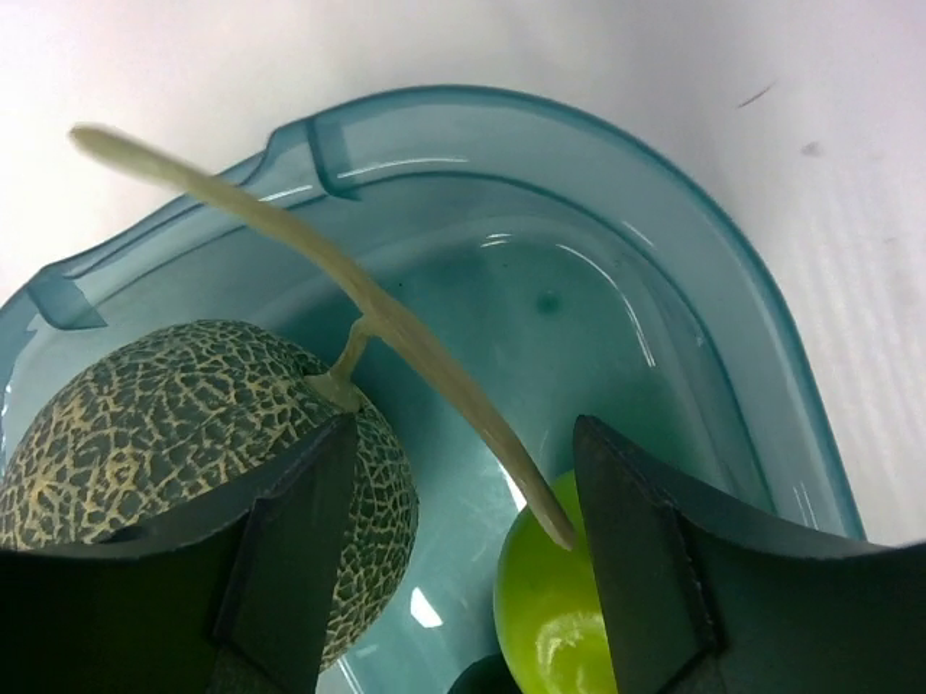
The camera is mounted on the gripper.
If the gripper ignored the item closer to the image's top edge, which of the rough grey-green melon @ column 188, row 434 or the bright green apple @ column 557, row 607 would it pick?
The bright green apple.
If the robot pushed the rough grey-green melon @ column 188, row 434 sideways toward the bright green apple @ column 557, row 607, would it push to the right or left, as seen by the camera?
Right.
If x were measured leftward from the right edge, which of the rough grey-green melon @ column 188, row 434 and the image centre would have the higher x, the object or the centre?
The object.
